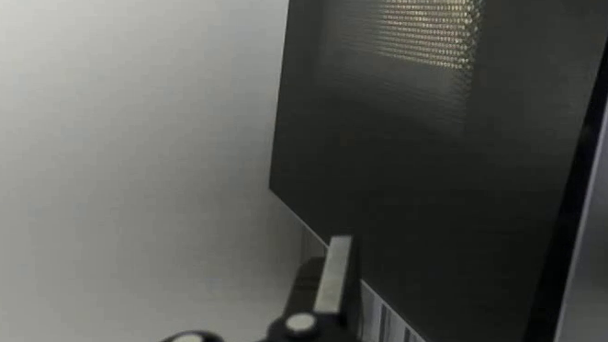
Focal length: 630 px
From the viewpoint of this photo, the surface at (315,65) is 303 mm away.
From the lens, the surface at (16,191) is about 336 mm away.
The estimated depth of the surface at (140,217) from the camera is 357 mm.
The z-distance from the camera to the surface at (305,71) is 316 mm.
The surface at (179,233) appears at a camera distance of 365 mm.
